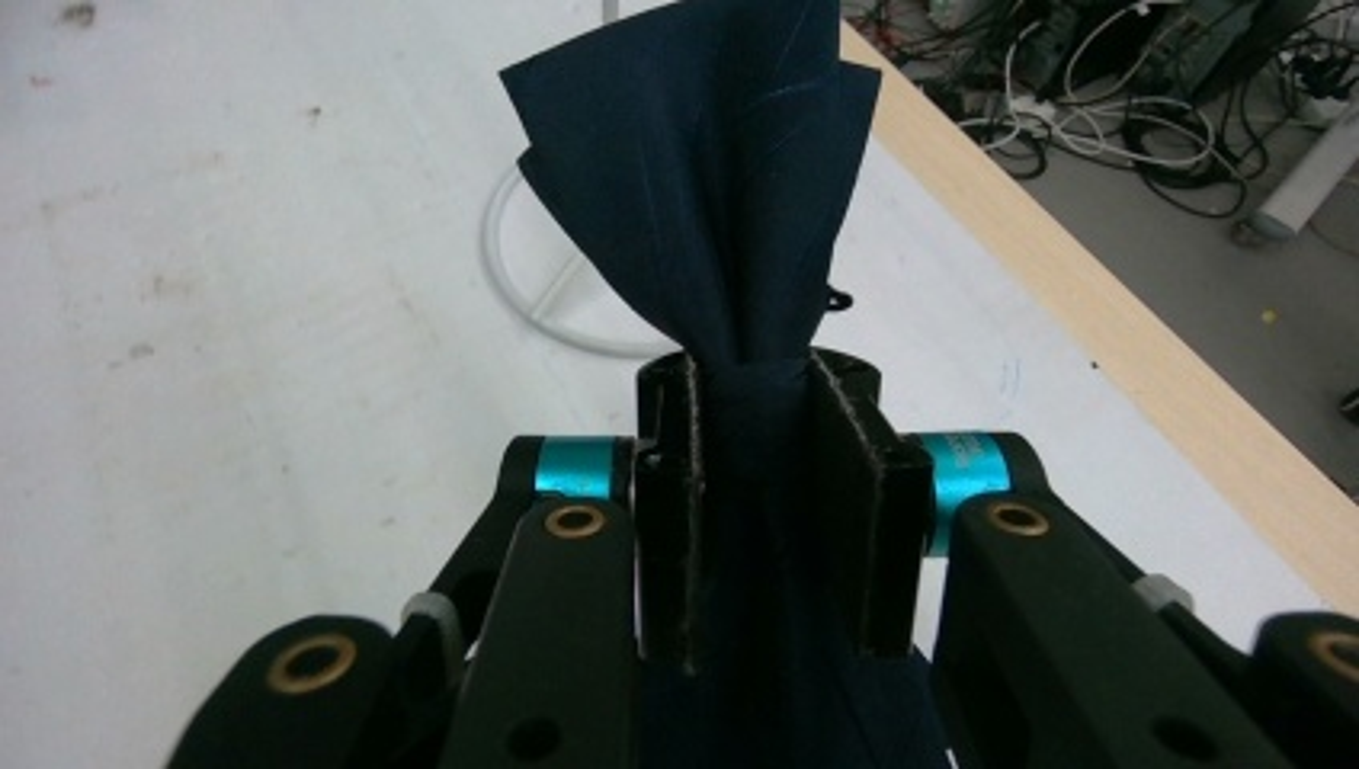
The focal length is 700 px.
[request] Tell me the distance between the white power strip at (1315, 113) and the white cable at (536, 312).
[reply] ~180.3 cm.
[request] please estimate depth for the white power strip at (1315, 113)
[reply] ~139.0 cm.
